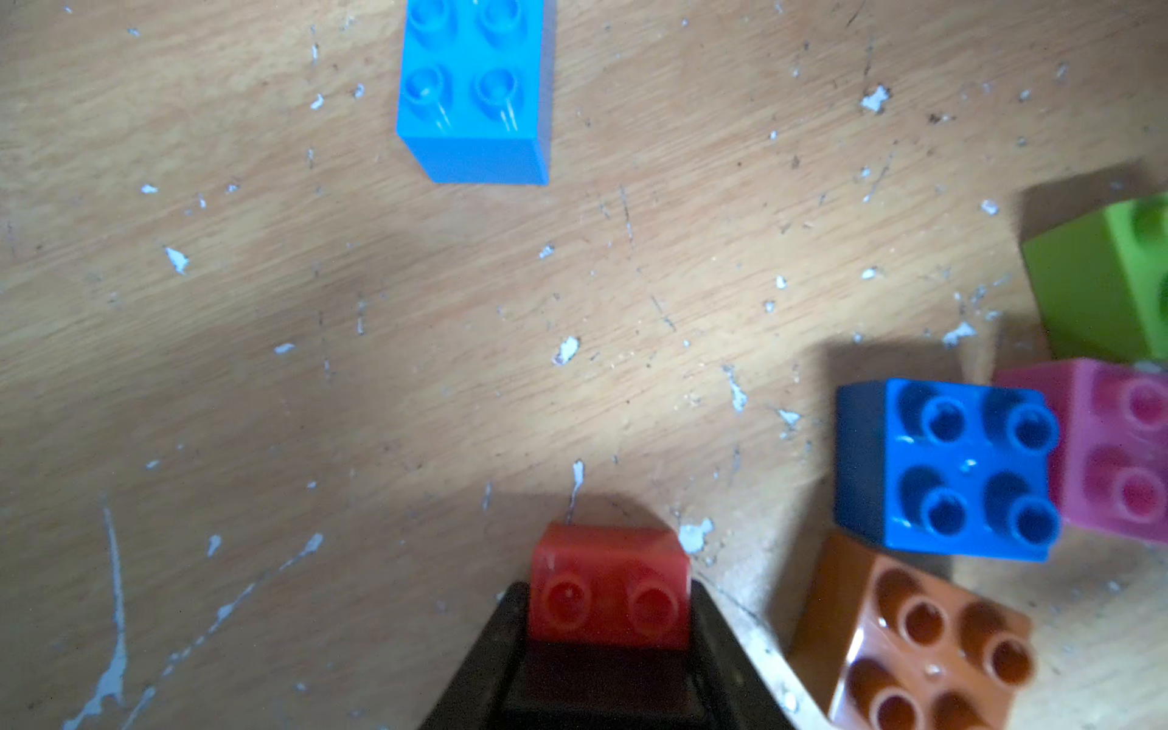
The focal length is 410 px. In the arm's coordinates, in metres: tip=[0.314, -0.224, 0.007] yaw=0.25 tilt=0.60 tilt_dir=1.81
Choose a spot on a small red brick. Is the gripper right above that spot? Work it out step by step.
Small red brick: at (610, 569)
Where the gripper would land: (597, 600)
Error right in the image: about 0.002 m
Error up in the image: about 0.012 m
Image right, in the arm's axes = (cos(yaw), sin(yaw)) = (cos(0.25), sin(0.25)) = (0.969, 0.247)
Image up, in the arm's axes = (-sin(yaw), cos(yaw)) = (-0.247, 0.969)
Move = error right * image right + error up * image up = 0.002 * (0.969, 0.247) + 0.012 * (-0.247, 0.969) = (-0.001, 0.012) m
New position = tip + move = (0.314, -0.224) + (-0.001, 0.012) = (0.313, -0.212) m
Distance to move = sqrt((-0.001)^2 + 0.012^2) = 0.012 m
Lined up (within 0.02 m)? 0.012 < 0.02, so yes
